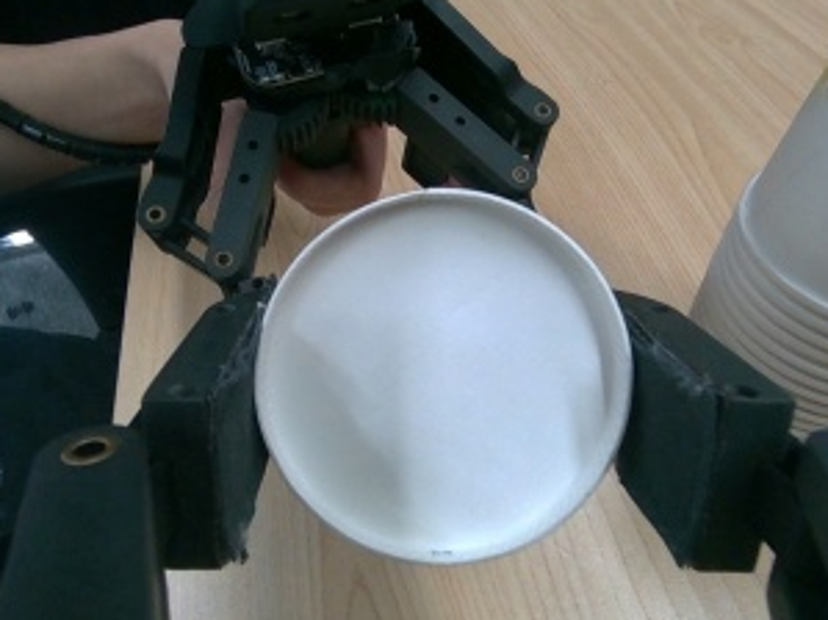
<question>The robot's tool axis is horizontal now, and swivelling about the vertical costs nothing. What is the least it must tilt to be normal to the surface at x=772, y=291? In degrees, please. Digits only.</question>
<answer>3</answer>
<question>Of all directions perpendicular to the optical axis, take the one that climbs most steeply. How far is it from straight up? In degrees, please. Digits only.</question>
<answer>52</answer>
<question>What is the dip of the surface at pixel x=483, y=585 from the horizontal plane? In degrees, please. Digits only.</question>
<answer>0</answer>
